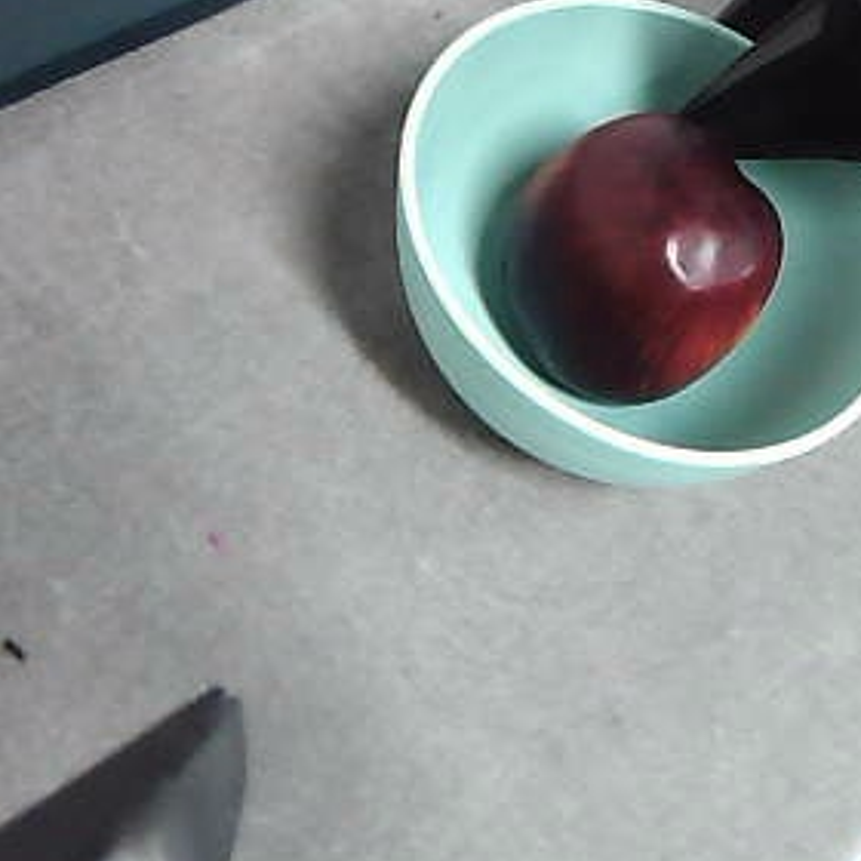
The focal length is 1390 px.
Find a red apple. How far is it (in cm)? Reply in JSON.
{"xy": [644, 244], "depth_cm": 30.5}
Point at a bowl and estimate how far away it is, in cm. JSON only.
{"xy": [548, 69], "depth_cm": 34.2}
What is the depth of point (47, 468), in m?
0.29
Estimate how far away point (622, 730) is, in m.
0.31
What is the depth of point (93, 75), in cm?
33.2
